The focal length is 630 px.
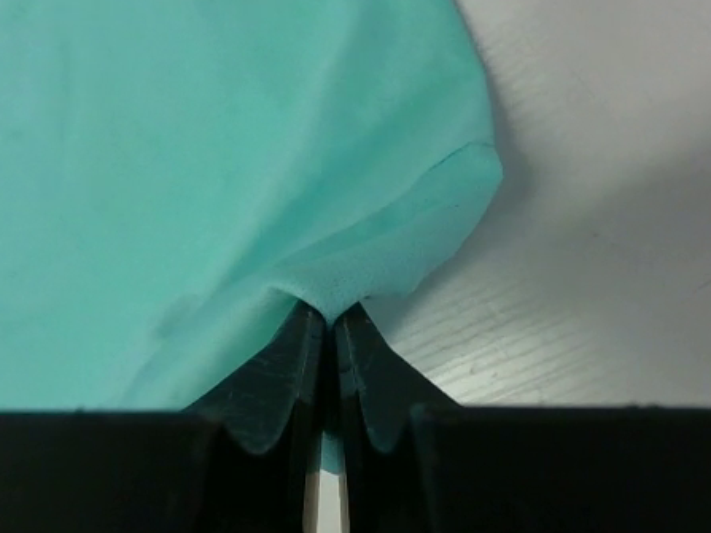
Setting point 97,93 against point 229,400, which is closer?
point 229,400

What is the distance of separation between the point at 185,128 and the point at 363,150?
7.5cm

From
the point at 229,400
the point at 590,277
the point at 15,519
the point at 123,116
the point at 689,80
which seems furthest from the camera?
the point at 123,116

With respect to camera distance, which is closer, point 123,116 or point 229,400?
point 229,400

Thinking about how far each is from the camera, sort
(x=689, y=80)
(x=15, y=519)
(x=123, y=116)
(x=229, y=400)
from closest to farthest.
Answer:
(x=15, y=519) < (x=229, y=400) < (x=689, y=80) < (x=123, y=116)

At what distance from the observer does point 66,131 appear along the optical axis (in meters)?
0.26

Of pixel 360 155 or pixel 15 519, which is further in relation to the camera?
pixel 360 155

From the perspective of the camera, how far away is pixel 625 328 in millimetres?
220

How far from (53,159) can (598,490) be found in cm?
27.9

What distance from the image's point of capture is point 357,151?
0.22 meters

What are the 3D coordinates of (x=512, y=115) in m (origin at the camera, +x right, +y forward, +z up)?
(0.054, 0.215, 0.052)

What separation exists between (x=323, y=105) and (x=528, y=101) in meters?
0.07

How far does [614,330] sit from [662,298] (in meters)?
0.02

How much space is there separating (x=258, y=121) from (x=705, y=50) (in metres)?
0.15

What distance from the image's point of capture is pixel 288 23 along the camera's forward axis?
224 mm

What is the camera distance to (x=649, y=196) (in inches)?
8.21

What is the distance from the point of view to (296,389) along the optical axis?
0.09m

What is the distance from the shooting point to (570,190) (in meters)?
0.21

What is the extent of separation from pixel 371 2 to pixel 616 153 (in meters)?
0.10

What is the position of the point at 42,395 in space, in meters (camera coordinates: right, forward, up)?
(-0.146, 0.289, -0.060)

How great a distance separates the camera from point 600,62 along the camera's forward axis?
8.02 inches

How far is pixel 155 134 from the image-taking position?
248mm

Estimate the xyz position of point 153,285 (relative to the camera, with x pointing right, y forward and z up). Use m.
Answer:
(-0.083, 0.256, -0.008)
